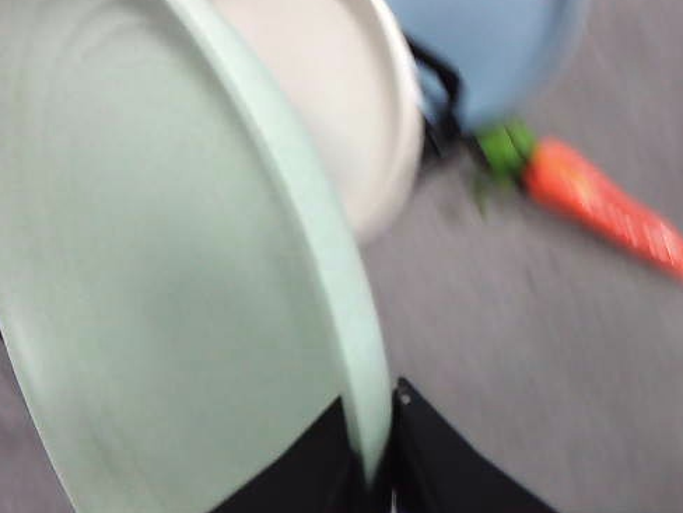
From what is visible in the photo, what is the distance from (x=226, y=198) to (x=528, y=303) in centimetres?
33.5

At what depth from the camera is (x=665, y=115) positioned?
500 mm

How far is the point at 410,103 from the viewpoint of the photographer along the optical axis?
1.167 ft

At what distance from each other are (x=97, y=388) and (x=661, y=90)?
485 mm

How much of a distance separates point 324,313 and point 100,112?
109 mm

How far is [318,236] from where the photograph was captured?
0.096 m

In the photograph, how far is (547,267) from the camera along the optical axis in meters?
0.449

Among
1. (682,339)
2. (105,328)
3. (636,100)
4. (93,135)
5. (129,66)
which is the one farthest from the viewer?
(636,100)

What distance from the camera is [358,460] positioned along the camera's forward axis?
10.0cm

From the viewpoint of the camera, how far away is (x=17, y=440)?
0.445 m

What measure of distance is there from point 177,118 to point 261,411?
2.85 inches

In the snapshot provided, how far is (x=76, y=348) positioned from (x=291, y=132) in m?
0.158

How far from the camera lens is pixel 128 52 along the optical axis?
0.158 meters

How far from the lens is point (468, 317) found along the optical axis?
1.432ft

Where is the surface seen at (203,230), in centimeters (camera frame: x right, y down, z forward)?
(-3.3, -0.6, 15.4)

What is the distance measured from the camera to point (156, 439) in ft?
0.673

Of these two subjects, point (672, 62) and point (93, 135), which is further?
point (672, 62)

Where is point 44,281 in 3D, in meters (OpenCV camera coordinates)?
(-0.103, 0.009, 0.228)

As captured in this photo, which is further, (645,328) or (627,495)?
(645,328)

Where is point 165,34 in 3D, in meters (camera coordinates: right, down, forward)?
(-0.039, -0.049, 0.146)

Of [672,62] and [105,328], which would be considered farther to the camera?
[672,62]

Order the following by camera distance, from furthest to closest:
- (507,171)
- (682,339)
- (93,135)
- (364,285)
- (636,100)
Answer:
(636,100), (507,171), (682,339), (93,135), (364,285)

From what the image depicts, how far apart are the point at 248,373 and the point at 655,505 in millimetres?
321
